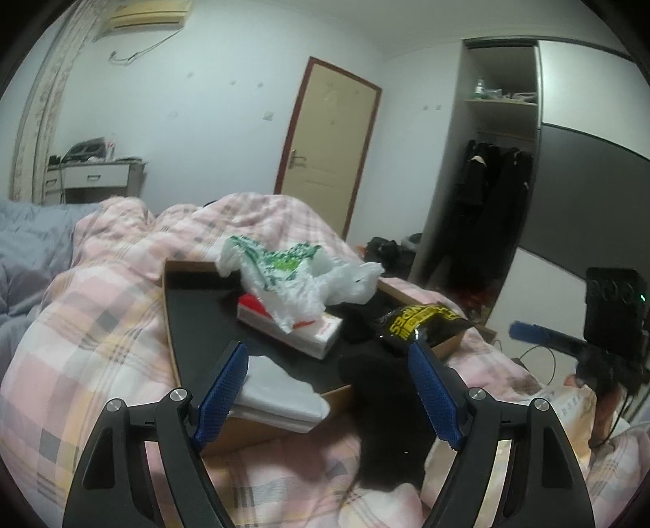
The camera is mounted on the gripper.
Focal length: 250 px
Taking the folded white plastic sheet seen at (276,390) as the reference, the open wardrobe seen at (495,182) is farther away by 3.0 feet.
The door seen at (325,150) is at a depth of 7.3 feet.
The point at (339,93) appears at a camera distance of 6.6 feet.
